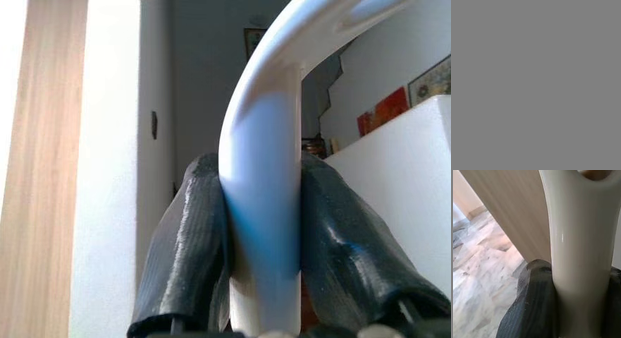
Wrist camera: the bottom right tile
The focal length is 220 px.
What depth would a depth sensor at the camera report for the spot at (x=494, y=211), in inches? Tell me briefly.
Roughly 44 in from the viewpoint.

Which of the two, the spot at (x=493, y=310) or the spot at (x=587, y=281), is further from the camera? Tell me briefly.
The spot at (x=493, y=310), by depth.

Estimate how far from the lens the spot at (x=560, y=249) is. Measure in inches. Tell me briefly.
The depth is 3 in.

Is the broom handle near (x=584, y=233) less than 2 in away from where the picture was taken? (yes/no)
no

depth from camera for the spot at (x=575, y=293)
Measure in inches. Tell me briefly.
It's roughly 3 in from the lens.

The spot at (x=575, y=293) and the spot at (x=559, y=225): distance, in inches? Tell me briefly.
1 in

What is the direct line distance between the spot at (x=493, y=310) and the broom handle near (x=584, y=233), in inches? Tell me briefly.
Best guess: 51 in.

